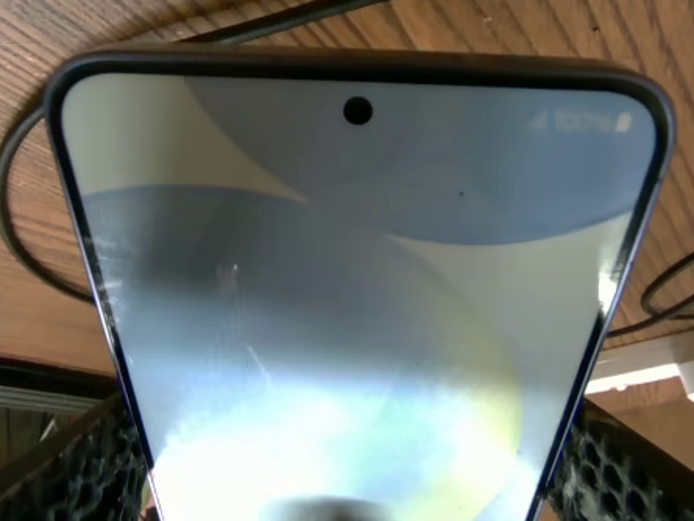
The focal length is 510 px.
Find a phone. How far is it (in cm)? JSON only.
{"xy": [361, 214], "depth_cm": 6.5}
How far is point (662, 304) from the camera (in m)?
0.355
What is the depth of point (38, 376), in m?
0.375
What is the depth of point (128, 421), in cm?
8.3
